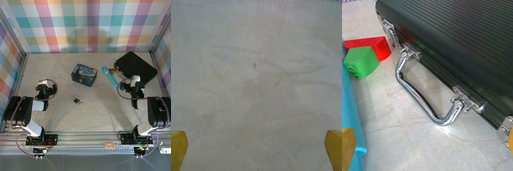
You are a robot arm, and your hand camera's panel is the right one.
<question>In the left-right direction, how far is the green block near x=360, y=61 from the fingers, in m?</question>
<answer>0.091 meters left</answer>
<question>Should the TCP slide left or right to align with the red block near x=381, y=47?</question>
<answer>Left</answer>
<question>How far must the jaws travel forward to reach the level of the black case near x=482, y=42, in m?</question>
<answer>0.071 meters</answer>
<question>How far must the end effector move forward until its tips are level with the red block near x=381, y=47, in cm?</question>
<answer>14.9 centimeters</answer>
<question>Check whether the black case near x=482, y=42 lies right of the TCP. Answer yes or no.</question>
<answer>Yes</answer>
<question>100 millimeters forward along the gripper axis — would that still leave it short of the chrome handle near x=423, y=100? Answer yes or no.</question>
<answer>No</answer>
